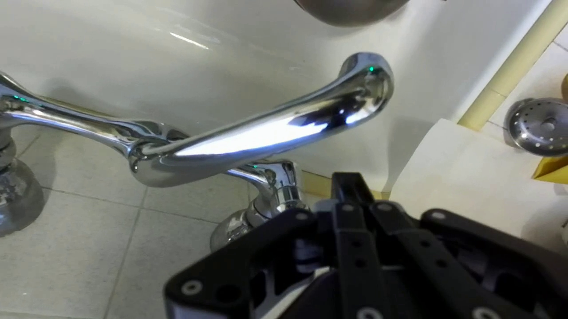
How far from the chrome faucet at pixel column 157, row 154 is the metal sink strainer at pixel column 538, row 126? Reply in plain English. Best guess: 44.5 cm.
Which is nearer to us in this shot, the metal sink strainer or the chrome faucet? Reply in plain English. The chrome faucet is nearer the lens.
